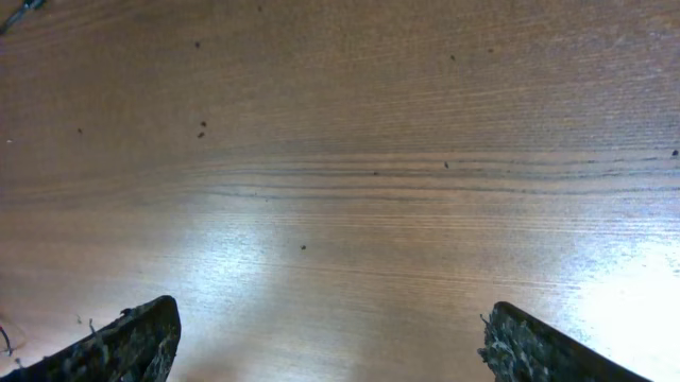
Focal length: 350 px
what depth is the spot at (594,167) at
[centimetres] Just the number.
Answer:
21.1
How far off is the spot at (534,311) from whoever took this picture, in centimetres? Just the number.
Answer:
25.6
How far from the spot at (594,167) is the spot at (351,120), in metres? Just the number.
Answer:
0.159
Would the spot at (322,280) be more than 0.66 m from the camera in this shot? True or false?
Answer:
False
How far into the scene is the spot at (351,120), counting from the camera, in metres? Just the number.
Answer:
0.254
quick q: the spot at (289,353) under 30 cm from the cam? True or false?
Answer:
False
